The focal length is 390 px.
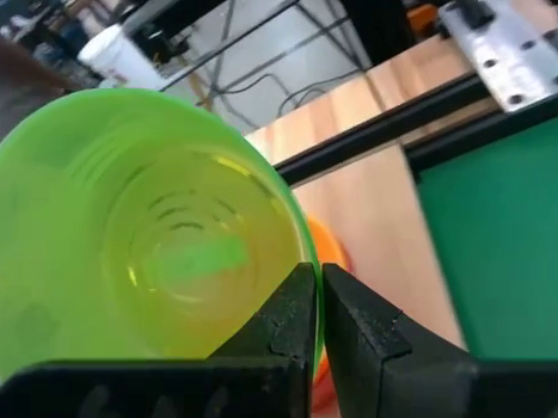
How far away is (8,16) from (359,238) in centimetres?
433.3

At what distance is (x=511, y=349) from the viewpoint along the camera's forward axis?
8.69 inches

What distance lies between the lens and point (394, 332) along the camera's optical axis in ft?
0.22

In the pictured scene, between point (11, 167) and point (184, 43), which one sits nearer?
point (11, 167)

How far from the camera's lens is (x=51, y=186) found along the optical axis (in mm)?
138

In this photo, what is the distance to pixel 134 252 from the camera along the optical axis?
154 mm

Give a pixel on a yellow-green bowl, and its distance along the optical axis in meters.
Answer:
[136,232], 0.152 meters

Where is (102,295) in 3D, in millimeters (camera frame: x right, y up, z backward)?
(-70, -34, -153)

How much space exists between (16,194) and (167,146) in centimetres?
5.5

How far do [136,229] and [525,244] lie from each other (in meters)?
0.24

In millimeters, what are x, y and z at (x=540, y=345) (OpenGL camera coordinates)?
(148, -77, -215)

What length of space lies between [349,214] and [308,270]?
19.4cm

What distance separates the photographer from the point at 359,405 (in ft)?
0.23

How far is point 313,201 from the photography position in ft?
1.03

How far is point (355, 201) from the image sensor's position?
0.29 meters

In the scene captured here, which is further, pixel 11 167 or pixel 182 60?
pixel 182 60

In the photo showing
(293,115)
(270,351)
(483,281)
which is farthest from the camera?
(293,115)

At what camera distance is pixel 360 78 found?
0.46m
